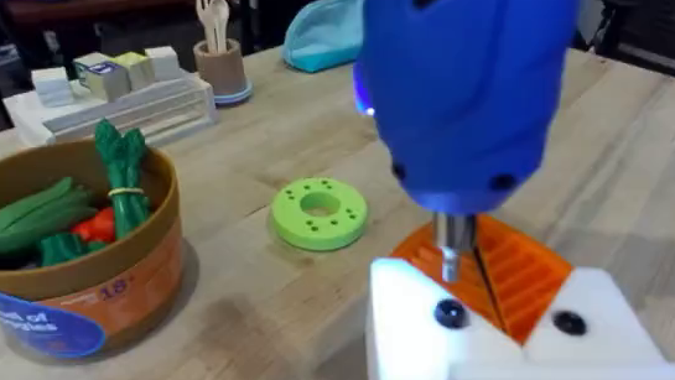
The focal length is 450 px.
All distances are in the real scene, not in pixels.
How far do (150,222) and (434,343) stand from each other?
0.711ft

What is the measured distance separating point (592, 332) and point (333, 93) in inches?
22.79

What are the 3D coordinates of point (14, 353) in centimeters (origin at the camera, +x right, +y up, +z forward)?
(-22.0, -11.1, 30.9)

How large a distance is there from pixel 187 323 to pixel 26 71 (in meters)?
2.632

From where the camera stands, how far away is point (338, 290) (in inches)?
14.33

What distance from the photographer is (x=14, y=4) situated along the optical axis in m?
1.222

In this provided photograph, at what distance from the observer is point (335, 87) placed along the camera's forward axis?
0.671m

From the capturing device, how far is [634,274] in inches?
15.40

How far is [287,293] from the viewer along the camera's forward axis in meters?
0.359

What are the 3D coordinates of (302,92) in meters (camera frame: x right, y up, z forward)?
(-0.049, 0.139, 0.651)

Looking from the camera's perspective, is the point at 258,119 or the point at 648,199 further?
the point at 258,119

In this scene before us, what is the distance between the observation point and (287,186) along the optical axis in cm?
47.1

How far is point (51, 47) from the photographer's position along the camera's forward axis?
2.290m

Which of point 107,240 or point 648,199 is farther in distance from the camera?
point 648,199

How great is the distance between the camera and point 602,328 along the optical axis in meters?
0.109

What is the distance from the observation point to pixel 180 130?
536 mm

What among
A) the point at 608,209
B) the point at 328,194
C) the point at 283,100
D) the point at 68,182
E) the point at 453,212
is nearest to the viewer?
the point at 453,212

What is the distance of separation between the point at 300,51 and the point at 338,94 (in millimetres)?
101

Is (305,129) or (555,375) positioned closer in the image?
(555,375)

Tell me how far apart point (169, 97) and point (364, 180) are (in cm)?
24.6

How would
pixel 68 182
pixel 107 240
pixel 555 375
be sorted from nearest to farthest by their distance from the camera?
1. pixel 555 375
2. pixel 107 240
3. pixel 68 182

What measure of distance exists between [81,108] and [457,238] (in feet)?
1.503

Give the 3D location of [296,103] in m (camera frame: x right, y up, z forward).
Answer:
(-0.056, 0.119, 0.625)
